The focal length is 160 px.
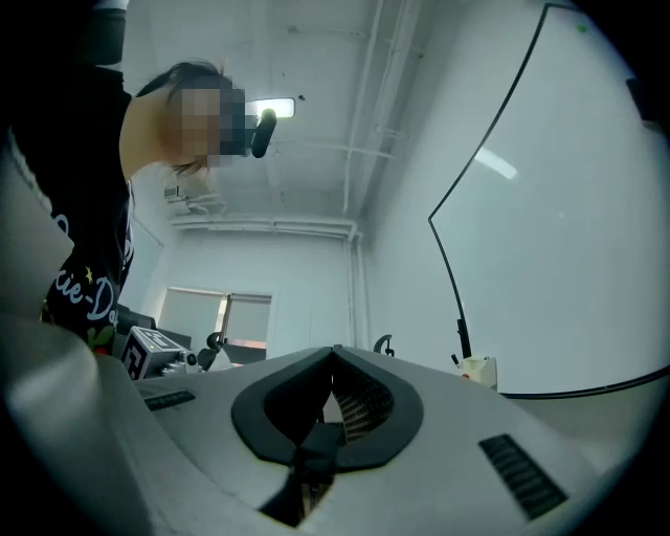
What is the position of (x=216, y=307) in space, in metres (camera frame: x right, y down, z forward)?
(-1.775, 0.605, 1.991)

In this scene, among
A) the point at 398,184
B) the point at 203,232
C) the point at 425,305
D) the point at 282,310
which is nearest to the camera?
the point at 425,305

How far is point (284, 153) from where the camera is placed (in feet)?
6.536

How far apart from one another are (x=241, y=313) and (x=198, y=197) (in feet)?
6.979

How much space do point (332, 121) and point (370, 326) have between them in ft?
9.174

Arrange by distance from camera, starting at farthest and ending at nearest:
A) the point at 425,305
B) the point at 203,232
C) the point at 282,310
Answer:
1. the point at 203,232
2. the point at 282,310
3. the point at 425,305

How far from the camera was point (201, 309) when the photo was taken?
1947 millimetres

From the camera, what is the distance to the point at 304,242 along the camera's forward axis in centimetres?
250.5

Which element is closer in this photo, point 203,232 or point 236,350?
point 236,350

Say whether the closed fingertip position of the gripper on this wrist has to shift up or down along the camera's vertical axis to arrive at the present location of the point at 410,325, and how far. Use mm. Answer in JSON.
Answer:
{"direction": "down", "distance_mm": 510}

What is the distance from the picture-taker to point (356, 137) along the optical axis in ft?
5.970

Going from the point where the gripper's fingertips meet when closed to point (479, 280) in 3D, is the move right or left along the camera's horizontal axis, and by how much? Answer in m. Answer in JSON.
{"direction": "right", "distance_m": 0.559}

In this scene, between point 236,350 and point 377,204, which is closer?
point 236,350

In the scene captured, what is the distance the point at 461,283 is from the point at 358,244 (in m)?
2.035

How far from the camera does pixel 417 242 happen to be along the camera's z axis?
54.11 inches

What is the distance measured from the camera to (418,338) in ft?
4.083

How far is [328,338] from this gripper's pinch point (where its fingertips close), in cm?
198.4

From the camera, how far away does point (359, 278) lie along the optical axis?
2.309 m

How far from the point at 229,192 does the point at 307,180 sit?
1.517 m

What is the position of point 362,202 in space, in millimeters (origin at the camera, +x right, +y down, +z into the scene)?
(467, -1100, 2575)

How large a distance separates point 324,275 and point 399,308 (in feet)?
3.709

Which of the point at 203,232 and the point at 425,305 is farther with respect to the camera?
the point at 203,232

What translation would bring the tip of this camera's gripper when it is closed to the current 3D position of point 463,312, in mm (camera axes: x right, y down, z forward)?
(546, 140, 441)

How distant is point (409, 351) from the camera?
134.5 centimetres

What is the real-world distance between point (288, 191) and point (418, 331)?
280.1cm

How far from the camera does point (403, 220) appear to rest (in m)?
1.613

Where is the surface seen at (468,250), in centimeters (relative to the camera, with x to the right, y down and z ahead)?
(54.8, -6.6, 53.8)
